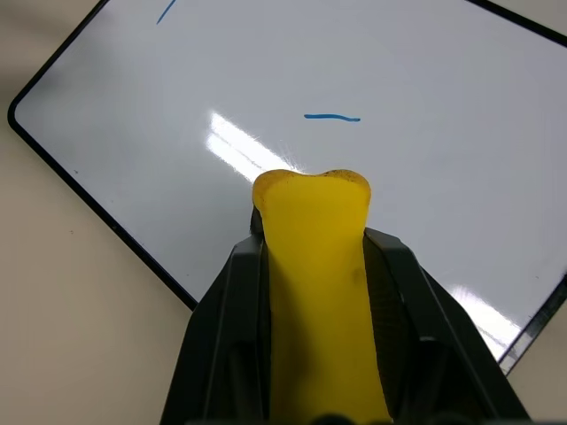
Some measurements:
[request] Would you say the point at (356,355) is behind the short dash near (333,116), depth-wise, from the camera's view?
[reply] no
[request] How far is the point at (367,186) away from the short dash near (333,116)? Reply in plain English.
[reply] As the crow flies, the point at (367,186) to the short dash near (333,116) is 3 inches.
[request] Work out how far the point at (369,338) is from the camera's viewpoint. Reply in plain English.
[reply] The point at (369,338) has a depth from the camera of 3 inches.
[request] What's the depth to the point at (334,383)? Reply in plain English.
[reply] The depth of the point at (334,383) is 3 inches.
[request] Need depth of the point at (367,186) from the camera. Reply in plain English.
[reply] Measured from the camera, the point at (367,186) is 4 inches away.
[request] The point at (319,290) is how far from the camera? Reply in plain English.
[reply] Measured from the camera, the point at (319,290) is 4 inches away.
